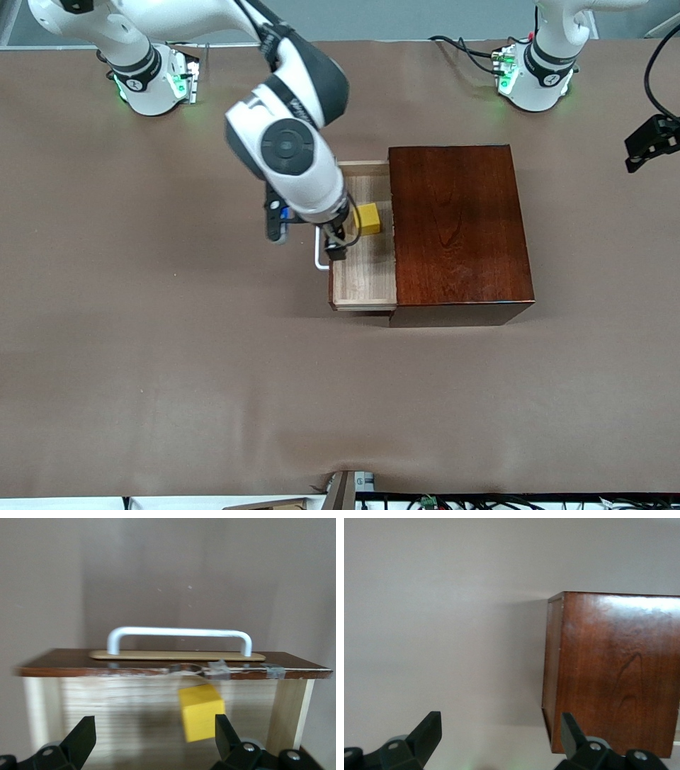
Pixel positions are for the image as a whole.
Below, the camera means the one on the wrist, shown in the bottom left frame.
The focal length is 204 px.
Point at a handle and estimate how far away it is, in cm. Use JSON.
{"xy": [178, 633], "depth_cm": 23.0}
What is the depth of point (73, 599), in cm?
34.1
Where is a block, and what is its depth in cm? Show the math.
Location: (200, 713)
Edges: (198, 686), (208, 738)
Apparent size = sqrt((208 - 198)^2 + (738 - 686)^2) = 53 px
True size: about 6.4 cm
Distance from the camera = focal length * true size / apparent size = 204 * 6.4 / 53 = 24.6 cm
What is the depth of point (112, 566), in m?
0.33
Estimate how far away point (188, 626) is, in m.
0.38
